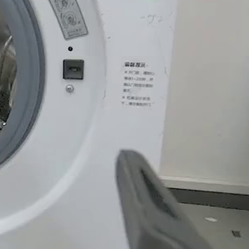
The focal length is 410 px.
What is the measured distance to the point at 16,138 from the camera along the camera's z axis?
0.475m

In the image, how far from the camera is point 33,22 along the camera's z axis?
0.425 metres

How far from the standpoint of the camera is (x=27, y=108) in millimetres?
460

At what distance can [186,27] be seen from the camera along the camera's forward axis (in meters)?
0.905

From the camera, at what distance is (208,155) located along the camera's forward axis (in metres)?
1.018

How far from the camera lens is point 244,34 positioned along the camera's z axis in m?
0.910

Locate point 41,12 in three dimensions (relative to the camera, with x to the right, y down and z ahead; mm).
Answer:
(-85, -116, 419)

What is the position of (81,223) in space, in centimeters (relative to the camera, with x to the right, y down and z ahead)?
(-5.2, 12.1, 49.8)

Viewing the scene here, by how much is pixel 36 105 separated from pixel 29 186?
0.109 m

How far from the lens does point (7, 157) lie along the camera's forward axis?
0.491m

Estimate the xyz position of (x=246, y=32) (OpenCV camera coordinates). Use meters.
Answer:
(0.239, -0.186, 0.907)

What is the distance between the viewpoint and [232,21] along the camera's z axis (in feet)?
2.953

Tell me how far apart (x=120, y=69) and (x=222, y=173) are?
675 mm

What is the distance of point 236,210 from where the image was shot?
42.48 inches

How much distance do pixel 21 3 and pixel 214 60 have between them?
593mm

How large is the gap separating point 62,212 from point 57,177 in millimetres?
45
